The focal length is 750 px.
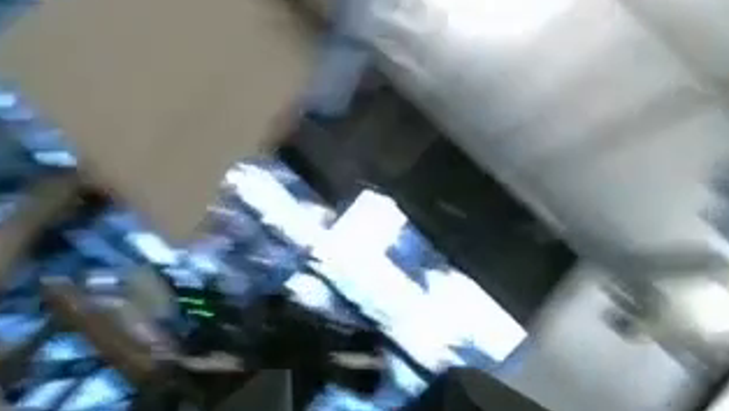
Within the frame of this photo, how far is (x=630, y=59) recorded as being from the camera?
2.832m

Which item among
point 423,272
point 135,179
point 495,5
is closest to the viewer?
point 135,179

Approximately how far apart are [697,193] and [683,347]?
2.592ft

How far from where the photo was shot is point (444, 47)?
10.827 feet

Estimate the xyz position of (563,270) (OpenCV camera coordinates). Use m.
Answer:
(0.921, 0.311, 3.590)

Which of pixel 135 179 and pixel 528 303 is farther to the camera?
pixel 528 303

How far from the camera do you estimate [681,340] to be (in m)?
3.448

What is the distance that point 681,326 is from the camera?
3429 millimetres

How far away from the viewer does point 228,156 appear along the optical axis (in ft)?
1.887

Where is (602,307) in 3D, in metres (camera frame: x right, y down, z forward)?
(1.084, 0.474, 3.512)

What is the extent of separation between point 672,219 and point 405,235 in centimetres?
111.5

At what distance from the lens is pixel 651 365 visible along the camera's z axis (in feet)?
11.316

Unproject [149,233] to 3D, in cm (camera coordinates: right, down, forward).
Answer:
(-16.0, 2.1, 54.9)

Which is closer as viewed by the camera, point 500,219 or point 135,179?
point 135,179

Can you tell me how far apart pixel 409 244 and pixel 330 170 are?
1.611 ft

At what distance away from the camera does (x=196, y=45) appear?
583mm

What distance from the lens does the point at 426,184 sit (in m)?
3.551

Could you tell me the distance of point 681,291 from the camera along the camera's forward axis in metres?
3.385

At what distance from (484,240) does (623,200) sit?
2.039 feet

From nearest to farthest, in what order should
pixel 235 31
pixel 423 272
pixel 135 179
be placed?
pixel 135 179 → pixel 235 31 → pixel 423 272

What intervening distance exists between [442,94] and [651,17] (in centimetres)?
107.4

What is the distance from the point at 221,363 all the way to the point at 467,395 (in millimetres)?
544
